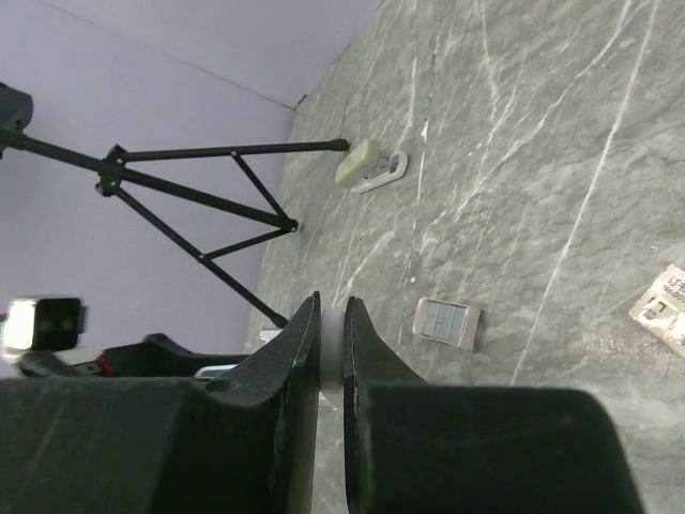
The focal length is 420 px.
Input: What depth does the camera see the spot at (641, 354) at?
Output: 0.205 m
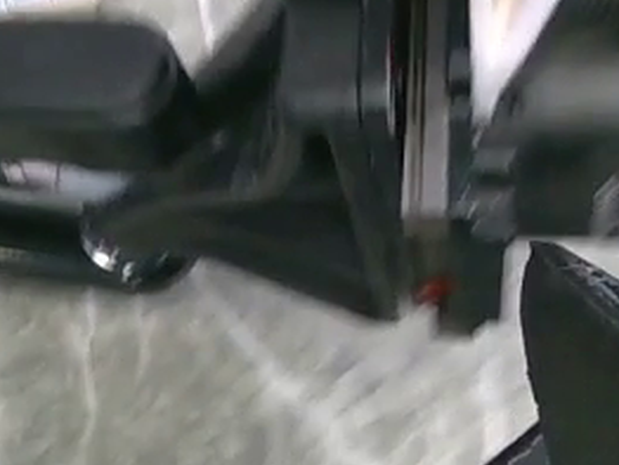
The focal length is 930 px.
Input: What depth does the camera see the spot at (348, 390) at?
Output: 0.303 m
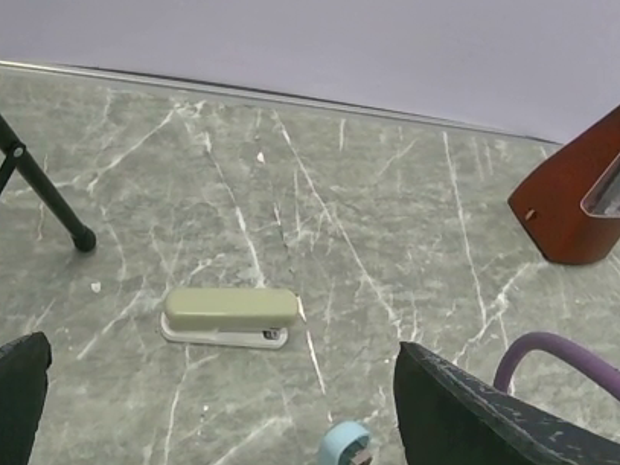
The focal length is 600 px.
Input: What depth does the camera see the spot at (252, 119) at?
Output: 0.696 m
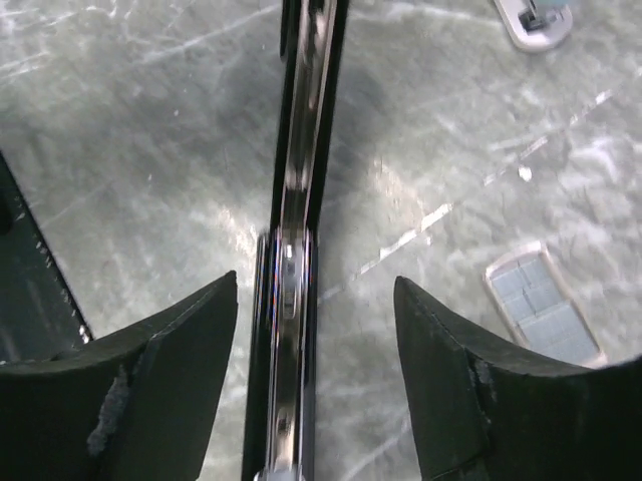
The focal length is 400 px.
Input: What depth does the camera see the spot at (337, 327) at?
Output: 0.212 m
